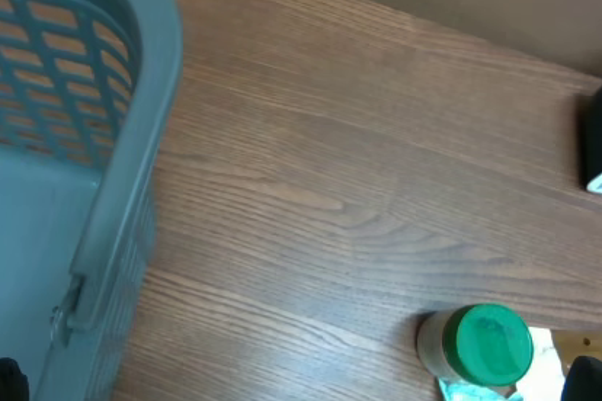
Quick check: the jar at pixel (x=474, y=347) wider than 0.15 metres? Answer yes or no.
no

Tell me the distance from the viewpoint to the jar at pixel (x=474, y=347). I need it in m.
0.374 metres

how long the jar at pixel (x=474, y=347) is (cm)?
9.8 centimetres

